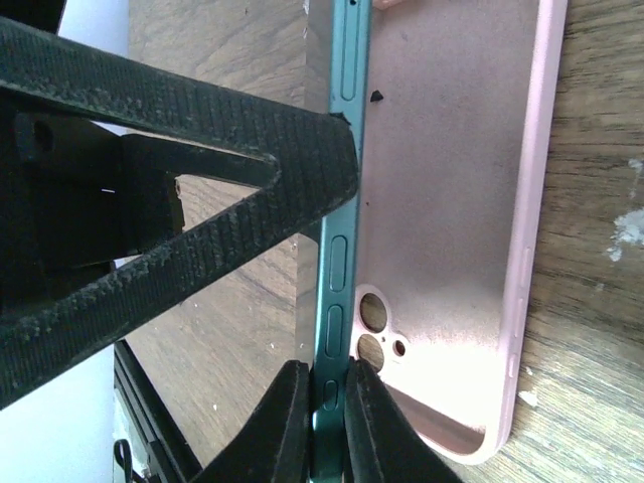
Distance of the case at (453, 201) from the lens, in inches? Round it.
The depth is 5 inches.
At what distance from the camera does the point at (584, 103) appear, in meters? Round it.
Its depth is about 0.10 meters.
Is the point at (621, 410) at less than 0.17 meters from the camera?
Yes.
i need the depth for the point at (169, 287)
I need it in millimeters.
Close to 64 millimeters.
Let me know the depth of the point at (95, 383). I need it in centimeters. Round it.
58 centimeters or so.
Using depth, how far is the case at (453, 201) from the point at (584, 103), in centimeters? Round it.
I'd say 4 centimeters.
